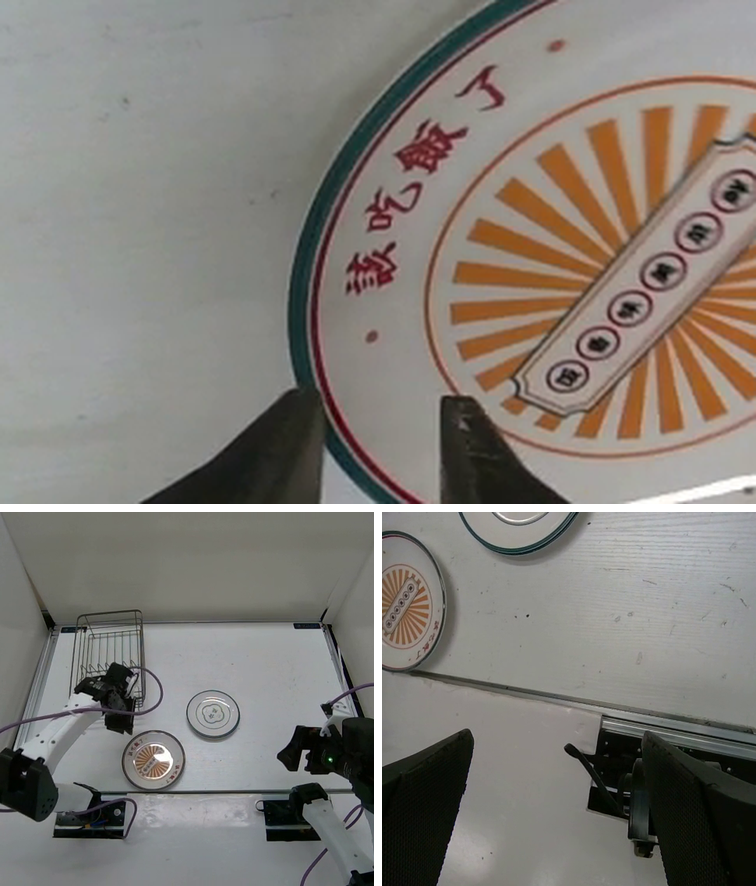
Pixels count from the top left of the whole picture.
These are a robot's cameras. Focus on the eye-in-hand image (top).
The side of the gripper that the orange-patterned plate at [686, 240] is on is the right.
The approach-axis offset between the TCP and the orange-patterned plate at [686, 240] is 91mm.
